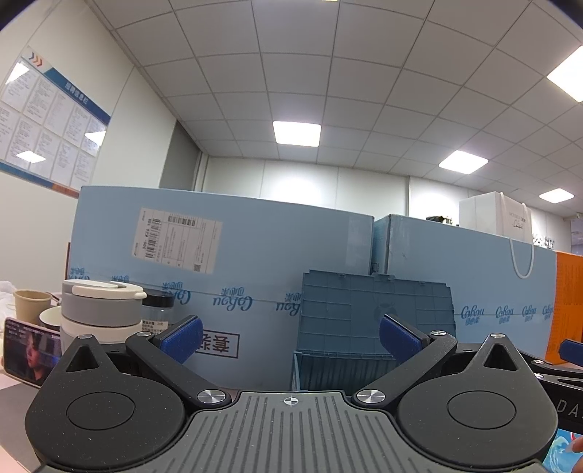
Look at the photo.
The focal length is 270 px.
Checking: how far is the grey-and-white lidded cup near (100, 313) from my camera right now? (Unit: meters) Answer in JSON. -> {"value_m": 0.17}
i need the depth for pixel (440, 59)
(Unit: meters) Answer in JSON. -> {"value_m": 1.51}
Work out how far pixel (524, 278) is from the camera's viewpoint. (Unit: meters) Answer in JSON. -> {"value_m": 0.37}
Distance of pixel (359, 98) relative to pixel (425, 161)? (Unit: meters) Answer in JSON. -> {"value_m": 1.68}
Would pixel (313, 163) be more than 9.1 meters from the camera in this shot? Answer in JSON. -> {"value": false}
need distance the grey-and-white lidded cup near (100, 313) to pixel (367, 262)
(Unit: meters) Answer in JSON. -> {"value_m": 0.33}
How far does the camera sit from pixel (425, 161)? (Unit: meters) Answer in JSON. -> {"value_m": 3.43}
Is pixel (367, 262) nearer the camera than pixel (359, 98), or is it the reverse? Answer in JSON. -> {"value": "pixel (367, 262)"}
